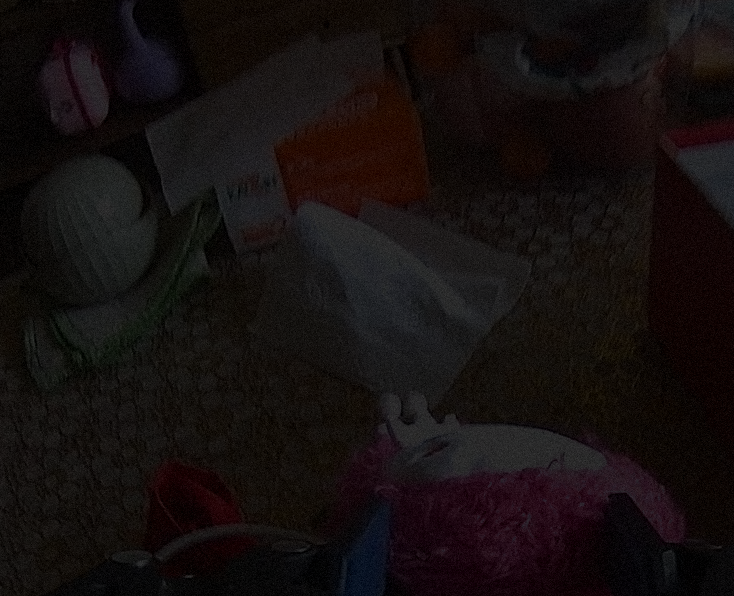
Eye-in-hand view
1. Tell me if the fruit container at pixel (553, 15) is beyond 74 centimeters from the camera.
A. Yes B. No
B
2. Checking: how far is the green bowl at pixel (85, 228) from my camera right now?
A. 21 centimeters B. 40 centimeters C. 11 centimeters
B
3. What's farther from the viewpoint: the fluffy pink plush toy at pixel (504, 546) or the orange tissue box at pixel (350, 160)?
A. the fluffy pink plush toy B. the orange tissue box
B
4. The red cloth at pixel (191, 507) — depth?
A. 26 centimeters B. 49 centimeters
A
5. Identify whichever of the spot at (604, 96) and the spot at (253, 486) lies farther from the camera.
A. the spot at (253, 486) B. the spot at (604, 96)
B
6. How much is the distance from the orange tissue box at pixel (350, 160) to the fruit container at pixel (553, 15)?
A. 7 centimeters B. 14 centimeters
B
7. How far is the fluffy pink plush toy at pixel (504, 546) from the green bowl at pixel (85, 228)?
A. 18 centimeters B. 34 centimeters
B
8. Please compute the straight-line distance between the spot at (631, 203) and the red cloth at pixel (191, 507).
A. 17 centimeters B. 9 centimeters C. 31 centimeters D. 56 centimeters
C
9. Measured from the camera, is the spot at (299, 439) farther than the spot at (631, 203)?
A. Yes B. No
B
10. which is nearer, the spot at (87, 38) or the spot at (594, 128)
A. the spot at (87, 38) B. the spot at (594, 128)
B
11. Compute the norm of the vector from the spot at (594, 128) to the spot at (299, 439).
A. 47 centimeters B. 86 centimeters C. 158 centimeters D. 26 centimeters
D
